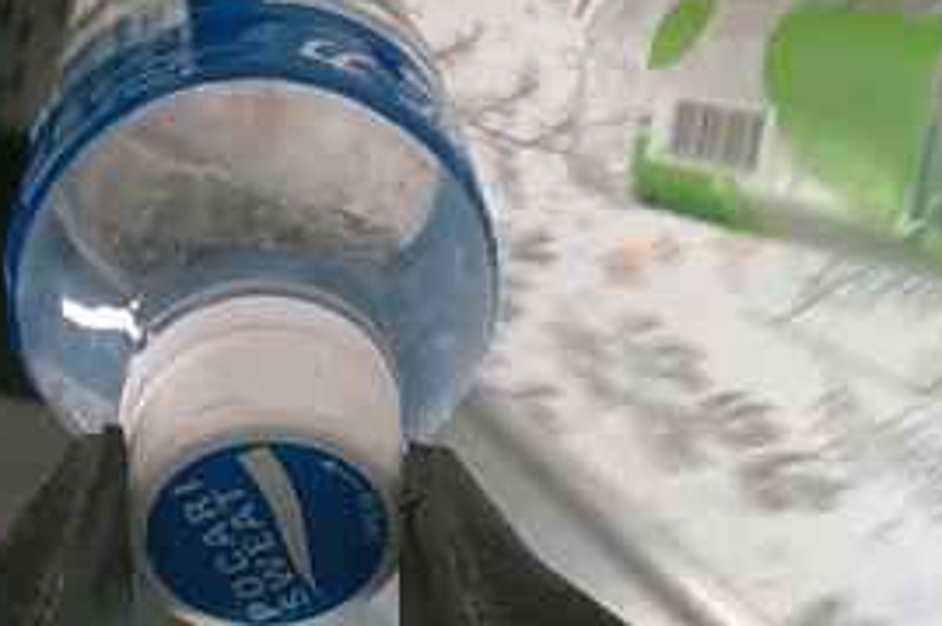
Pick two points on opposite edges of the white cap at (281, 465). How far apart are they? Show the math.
Actual size ≈ 2.6 cm
Edges: (131, 465), (400, 465)
Size in the image = 400 - 131 = 269 px
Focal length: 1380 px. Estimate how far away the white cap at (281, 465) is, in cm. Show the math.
Distance from the camera = focal length * actual size / size in the image = 1380 * 2.6 / 269 = 13.3 cm
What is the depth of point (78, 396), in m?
0.176
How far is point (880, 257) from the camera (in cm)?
29.6
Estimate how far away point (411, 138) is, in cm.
17.3
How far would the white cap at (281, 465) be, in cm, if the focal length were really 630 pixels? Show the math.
Distance from the camera = focal length * actual size / size in the image = 630 * 2.6 / 269 = 6.1 cm
